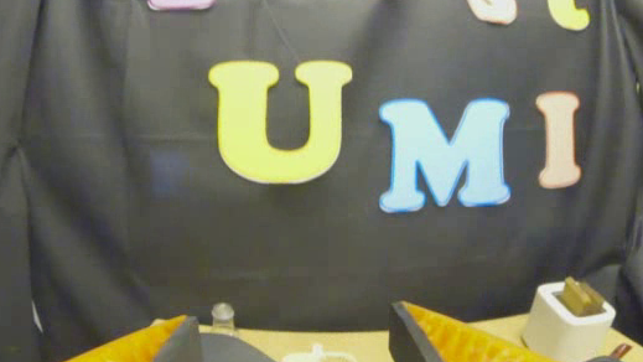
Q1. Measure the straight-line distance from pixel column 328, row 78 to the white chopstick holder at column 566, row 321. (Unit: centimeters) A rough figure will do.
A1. 90 cm

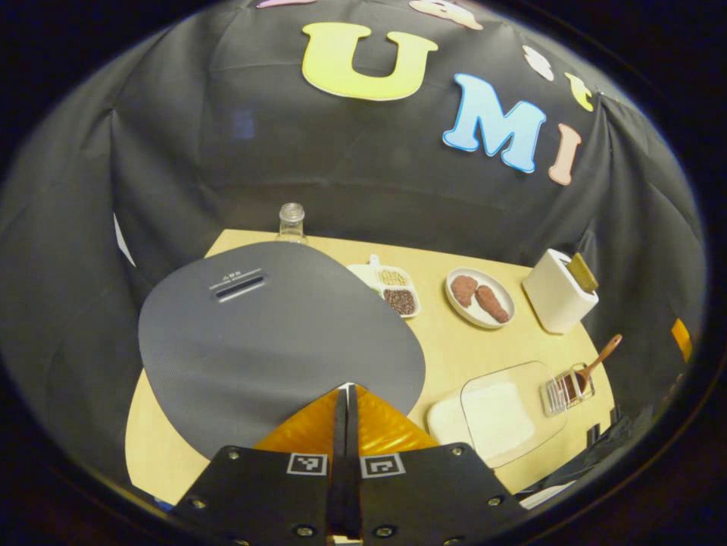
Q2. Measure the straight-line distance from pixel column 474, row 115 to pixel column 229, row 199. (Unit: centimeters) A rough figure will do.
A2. 77 cm

